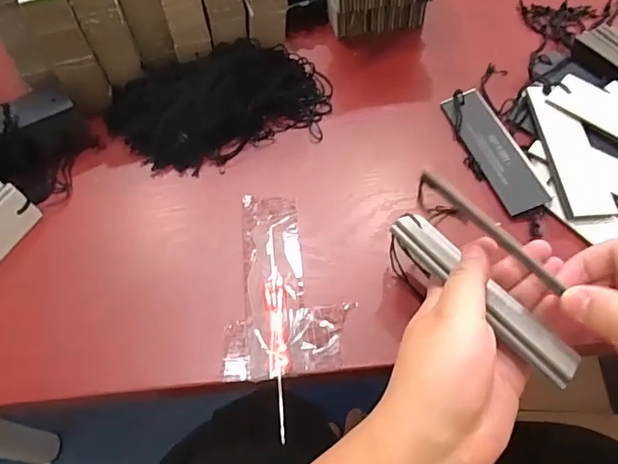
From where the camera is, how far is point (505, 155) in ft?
1.244

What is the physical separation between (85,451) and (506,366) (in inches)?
41.72

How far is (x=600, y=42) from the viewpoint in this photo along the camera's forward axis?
16.47 inches

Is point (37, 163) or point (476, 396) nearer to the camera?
point (476, 396)

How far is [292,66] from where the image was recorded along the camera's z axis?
1.409 feet

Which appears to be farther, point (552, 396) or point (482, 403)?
point (552, 396)

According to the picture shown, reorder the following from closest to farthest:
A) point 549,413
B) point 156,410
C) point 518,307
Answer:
point 518,307 < point 549,413 < point 156,410

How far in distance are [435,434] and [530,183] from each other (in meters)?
0.224

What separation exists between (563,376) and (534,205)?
14.6cm

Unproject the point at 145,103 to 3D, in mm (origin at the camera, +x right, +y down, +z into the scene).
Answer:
(-132, -104, 378)

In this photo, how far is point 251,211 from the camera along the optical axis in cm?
36.6

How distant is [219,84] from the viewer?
390 mm

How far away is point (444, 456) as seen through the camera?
220 mm

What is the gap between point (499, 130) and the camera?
392mm

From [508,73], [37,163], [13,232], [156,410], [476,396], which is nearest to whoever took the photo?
[476,396]

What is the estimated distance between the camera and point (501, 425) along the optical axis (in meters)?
0.240

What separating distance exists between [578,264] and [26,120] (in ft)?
1.341

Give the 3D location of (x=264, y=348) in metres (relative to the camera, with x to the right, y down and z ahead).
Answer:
(-0.029, 0.075, 0.301)

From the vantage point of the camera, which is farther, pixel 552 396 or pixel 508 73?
pixel 552 396

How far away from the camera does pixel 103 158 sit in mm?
399

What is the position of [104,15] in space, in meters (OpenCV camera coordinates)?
(-0.165, -0.173, 0.377)

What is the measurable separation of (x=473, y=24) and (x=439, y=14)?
0.121 feet

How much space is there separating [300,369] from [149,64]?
322 millimetres
